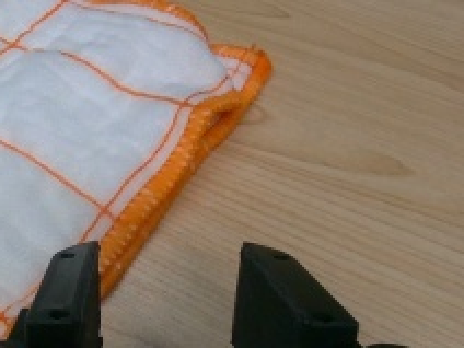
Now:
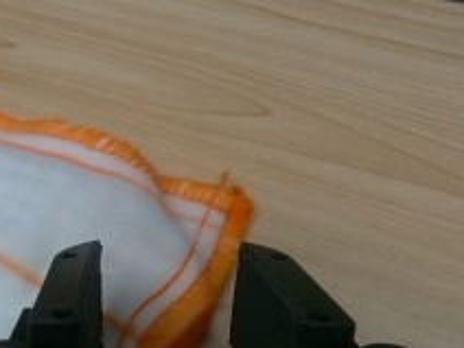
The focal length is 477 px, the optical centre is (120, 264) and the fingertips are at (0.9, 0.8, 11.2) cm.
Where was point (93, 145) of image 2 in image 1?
[163, 9]
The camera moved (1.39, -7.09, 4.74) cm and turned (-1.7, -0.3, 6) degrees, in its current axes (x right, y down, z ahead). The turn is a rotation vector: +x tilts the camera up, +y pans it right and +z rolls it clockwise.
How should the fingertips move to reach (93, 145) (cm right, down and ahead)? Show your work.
In image 1: (163, 9)
Lens distortion: small
Corrected for the turn = (163, 9) rotated by (1.7, 0.3, -6) degrees = (138, -13)
Shift in y = -13 − 145 = -158 px
Pixels from centre = -13 − 264 = -277 px
Depth = (focal length × move down − pixels from centre × move ahead) ÷ shift = (477 × (-7.09) − (-277) × 4.74) ÷ (-158) = (-3381.93 − (-1312.98)) ÷ (-158) = -2068.95 ÷ (-158) = 13.1 cm
Right of the camera = (x − centre x) × depth ÷ focal length = (93 − 120) × 13.1 ÷ 477 = -0.7 cm
Down from the camera = (y − centre y) × depth ÷ focal length = (145 − 264) × 13.1 ÷ 477 = -3.3 cm
From the fingertips = (right, down, depth) − fingertips = (-0.7, -3.3, 13.1) − (0.9, 0.8, 11.2) = (-1.6, -4.1, 1.9) cm
Between the fingers? no
